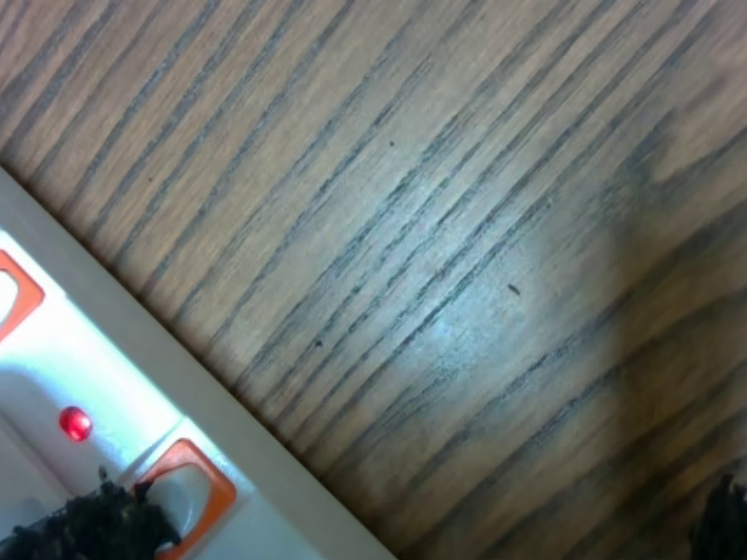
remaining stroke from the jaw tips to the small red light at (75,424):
1.2 cm
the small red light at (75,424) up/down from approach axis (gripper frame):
Up by 1.0 cm
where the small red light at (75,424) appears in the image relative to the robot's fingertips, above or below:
Above
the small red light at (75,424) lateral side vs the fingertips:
Left
